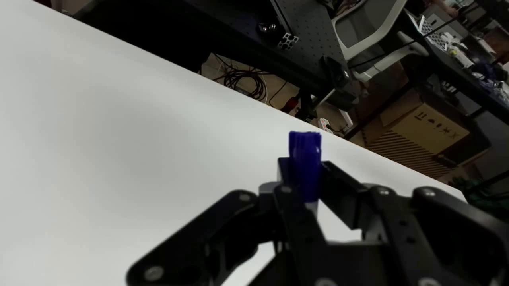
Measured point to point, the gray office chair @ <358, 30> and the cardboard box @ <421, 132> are 86.2 cm apart.
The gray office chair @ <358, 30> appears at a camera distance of 180.0 cm.
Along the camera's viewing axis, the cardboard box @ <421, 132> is 206.7 cm out.
